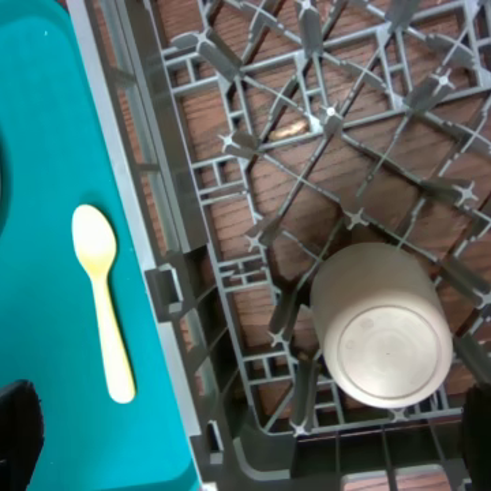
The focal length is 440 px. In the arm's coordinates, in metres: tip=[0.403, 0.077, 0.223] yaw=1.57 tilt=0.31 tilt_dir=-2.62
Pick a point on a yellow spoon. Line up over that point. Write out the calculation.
Yellow spoon: at (94, 240)
Spot straight below the gripper: (301, 243)
Offset right in the image ≈ -0.154 m
Offset up in the image ≈ -0.002 m
Image right, in the arm's axes = (cos(yaw), sin(yaw)) = (cos(1.57), sin(1.57)) = (0.001, 1.000)
Image up, in the arm's axes = (-sin(yaw), cos(yaw)) = (-1.000, 0.001)
Move = offset right × image right + offset up × image up = -0.154 × (0.001, 1.000) + (-0.002) × (-1.000, 0.001) = (0.002, -0.154) m
Target = tip + move = (0.403, 0.077) + (0.002, -0.154) = (0.405, -0.077) m
Distance to move = √(0.002² + (-0.154)²) = 0.154 m
Lined up to begin with (within 0.02 m)? 0.154 ≥ 0.02, so no
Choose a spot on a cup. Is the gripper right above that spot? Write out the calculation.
Cup: at (382, 329)
Spot straight below the gripper: (301, 243)
Offset right in the image ≈ 0.042 m
Offset up in the image ≈ -0.018 m
Image right, in the arm's axes = (cos(yaw), sin(yaw)) = (cos(1.57), sin(1.57)) = (0.001, 1.000)
Image up, in the arm's axes = (-sin(yaw), cos(yaw)) = (-1.000, 0.001)
Move = offset right × image right + offset up × image up = 0.042 × (0.001, 1.000) + (-0.018) × (-1.000, 0.001) = (0.018, 0.042) m
Target = tip + move = (0.403, 0.077) + (0.018, 0.042) = (0.421, 0.119) m
Distance to move = √(0.018² + 0.042²) = 0.046 m
Lined up (within 0.02 m)? 0.046 ≥ 0.02, so no
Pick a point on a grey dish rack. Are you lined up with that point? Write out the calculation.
Grey dish rack: at (313, 443)
Spot straight below the gripper: (301, 243)
Offset right in the image ≈ 0.013 m
Offset up in the image ≈ -0.138 m
Image right, in the arm's axes = (cos(yaw), sin(yaw)) = (cos(1.57), sin(1.57)) = (0.001, 1.000)
Image up, in the arm's axes = (-sin(yaw), cos(yaw)) = (-1.000, 0.001)
Move = offset right × image right + offset up × image up = 0.013 × (0.001, 1.000) + (-0.138) × (-1.000, 0.001) = (0.138, 0.013) m
Target = tip + move = (0.403, 0.077) + (0.138, 0.013) = (0.541, 0.090) m
Distance to move = √(0.138² + 0.013²) = 0.139 m
Lined up (within 0.02 m)? 0.139 ≥ 0.02, so no
